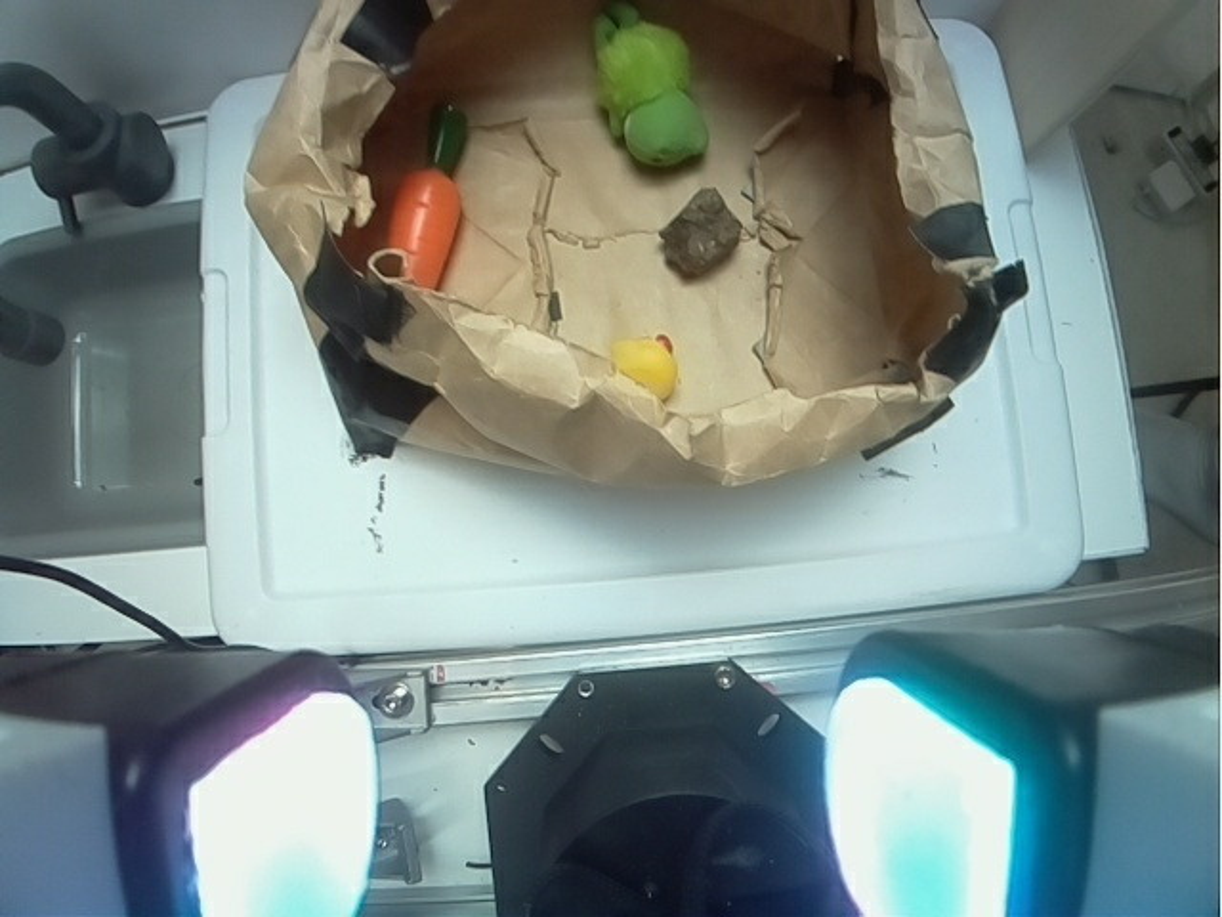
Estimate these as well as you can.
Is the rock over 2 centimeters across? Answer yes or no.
Yes.
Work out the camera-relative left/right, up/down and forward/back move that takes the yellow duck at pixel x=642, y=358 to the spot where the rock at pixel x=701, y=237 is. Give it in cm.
right: 3, then up: 6, then forward: 1
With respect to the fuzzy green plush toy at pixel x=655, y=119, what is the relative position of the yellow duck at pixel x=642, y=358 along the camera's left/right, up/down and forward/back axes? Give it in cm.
left: 1, then down: 11, then back: 0
